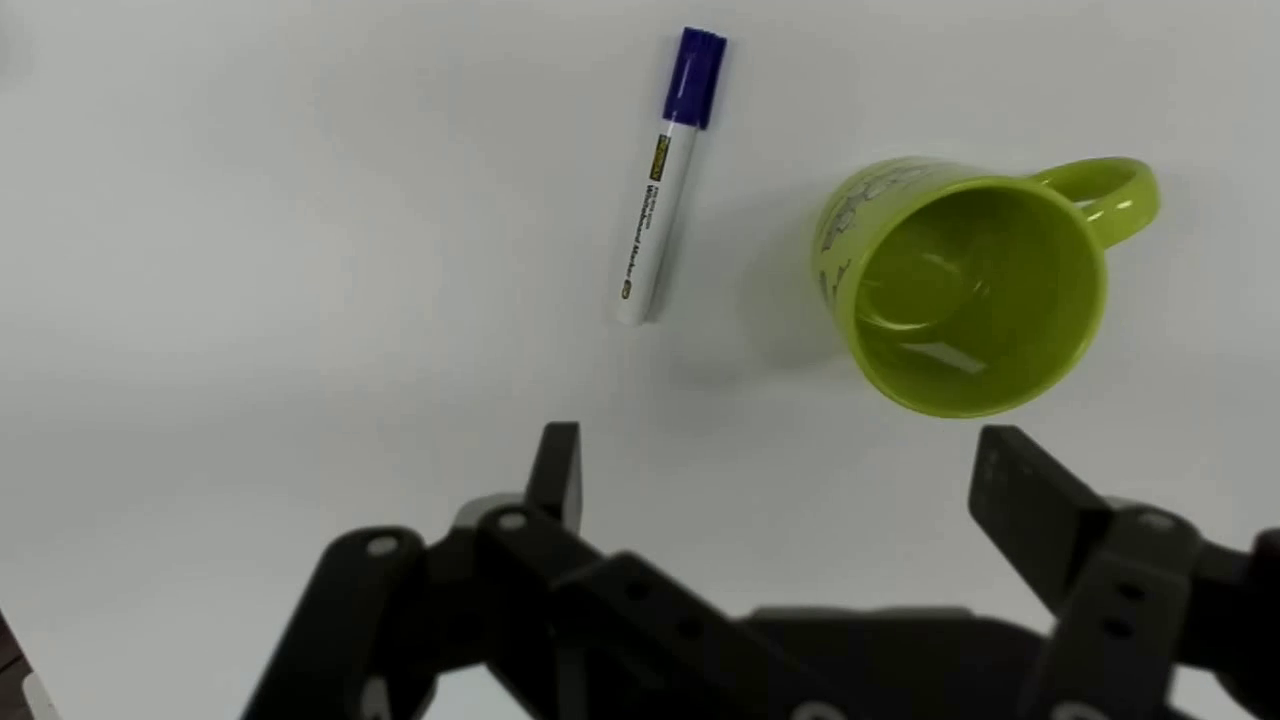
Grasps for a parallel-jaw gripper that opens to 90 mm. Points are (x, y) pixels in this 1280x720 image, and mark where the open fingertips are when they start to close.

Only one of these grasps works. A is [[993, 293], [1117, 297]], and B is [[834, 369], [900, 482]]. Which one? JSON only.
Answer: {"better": "A", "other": "finger_hits_object"}

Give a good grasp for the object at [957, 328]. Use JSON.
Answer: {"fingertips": [[859, 390], [887, 155]]}

